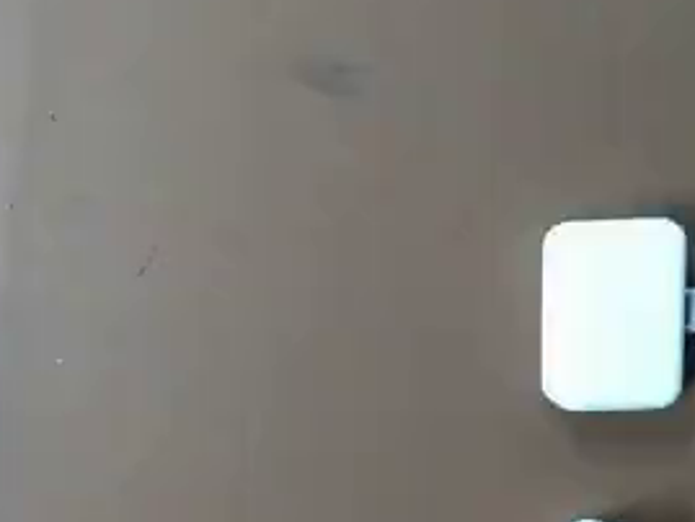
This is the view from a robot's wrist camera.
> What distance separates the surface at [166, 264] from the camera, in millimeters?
585mm
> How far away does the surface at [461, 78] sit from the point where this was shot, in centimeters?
60.6cm
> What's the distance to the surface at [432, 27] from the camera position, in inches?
23.7in
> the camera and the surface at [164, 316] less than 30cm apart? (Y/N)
N
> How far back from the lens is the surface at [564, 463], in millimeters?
626mm
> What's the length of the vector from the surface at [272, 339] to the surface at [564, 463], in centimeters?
19.4cm
